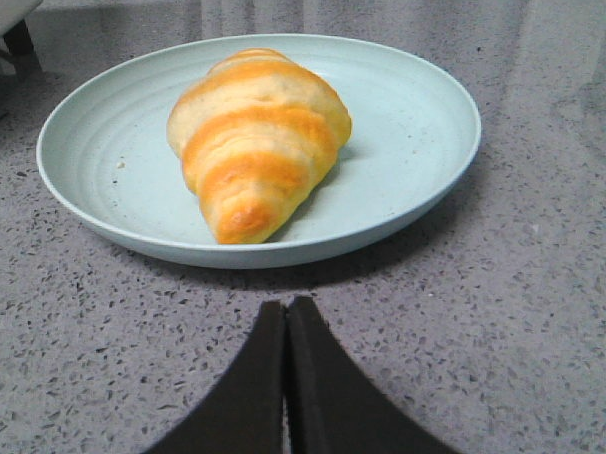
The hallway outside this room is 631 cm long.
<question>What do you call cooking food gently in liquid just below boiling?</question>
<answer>Simmering</answer>
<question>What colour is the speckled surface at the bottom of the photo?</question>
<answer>The speckled surface is grey.</answer>
<question>For a straight-on approach to the pale green dish seen at (407, 125), what lateral and vertical repositioning does the gripper need first?</question>
<answer>right by 64 millimeters and up by 18 millimeters</answer>
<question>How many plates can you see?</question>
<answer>There is one plate.</answer>
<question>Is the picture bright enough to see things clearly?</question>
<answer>Yes, it's well lit.</answer>
<question>To line the tool tip up with the bread seen at (257, 139), do you move up or down in the image?</question>
<answer>up</answer>
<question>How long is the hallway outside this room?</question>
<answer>The hallway is 631 cm long.</answer>
